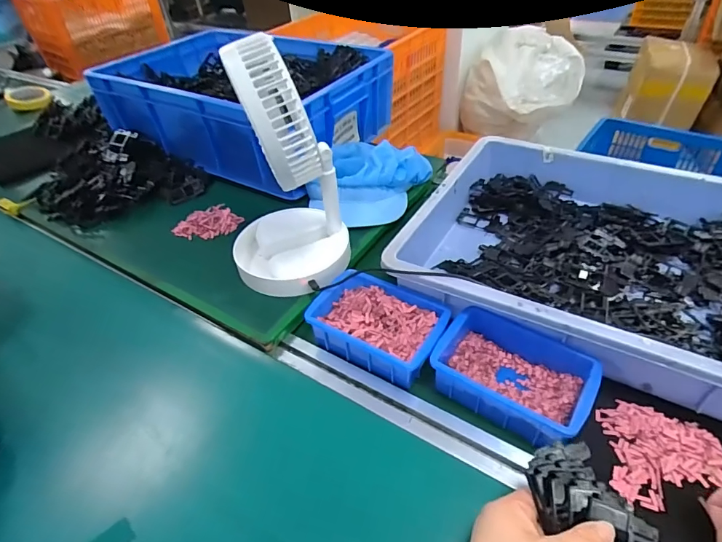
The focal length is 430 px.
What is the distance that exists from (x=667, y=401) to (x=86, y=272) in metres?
0.71

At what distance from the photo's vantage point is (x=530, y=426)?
40.7 cm

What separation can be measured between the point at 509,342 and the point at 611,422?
0.397ft

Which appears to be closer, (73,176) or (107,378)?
(107,378)

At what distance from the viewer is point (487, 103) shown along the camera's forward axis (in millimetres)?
1420

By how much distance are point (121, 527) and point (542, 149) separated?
0.70m

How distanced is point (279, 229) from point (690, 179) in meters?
0.57

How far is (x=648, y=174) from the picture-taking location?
0.61m

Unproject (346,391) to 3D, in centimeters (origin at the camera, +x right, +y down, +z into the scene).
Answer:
(-1.6, 13.3, 47.3)

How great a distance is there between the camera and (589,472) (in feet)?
1.08

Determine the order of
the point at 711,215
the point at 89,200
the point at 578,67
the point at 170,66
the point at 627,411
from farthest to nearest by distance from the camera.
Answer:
the point at 578,67 > the point at 170,66 > the point at 89,200 > the point at 711,215 > the point at 627,411

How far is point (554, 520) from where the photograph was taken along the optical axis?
1.044 ft

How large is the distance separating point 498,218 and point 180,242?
0.48 meters

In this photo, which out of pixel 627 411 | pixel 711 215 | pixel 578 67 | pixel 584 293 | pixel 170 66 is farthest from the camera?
pixel 578 67

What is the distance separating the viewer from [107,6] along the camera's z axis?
1811 mm

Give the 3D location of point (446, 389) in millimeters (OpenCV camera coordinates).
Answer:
(89, 123, 447)

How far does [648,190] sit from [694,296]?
18.3 centimetres

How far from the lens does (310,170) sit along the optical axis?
45.1cm

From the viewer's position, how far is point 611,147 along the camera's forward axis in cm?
159.2

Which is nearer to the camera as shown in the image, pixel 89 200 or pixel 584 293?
pixel 584 293

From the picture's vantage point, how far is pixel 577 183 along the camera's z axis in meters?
0.66

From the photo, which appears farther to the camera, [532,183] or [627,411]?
[532,183]

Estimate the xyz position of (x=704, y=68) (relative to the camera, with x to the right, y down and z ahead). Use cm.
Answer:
(133.3, -78.3, 166.4)
